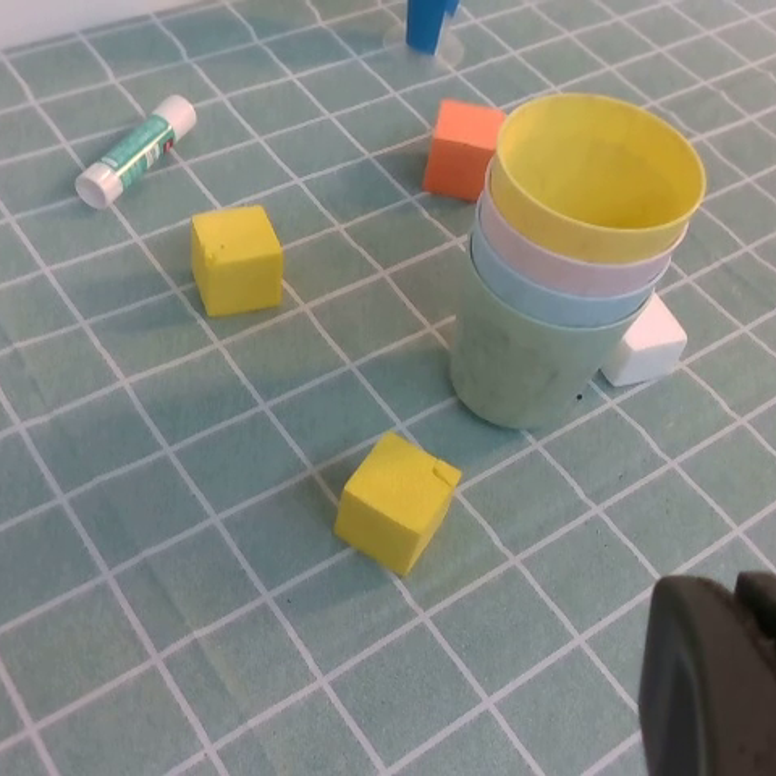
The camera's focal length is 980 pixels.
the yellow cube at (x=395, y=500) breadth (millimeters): 38
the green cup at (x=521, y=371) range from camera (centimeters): 39.9
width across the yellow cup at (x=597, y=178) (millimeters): 72
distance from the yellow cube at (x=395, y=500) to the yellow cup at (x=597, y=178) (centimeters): 14.9
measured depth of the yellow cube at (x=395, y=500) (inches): 14.7
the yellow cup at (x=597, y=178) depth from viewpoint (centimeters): 38.8
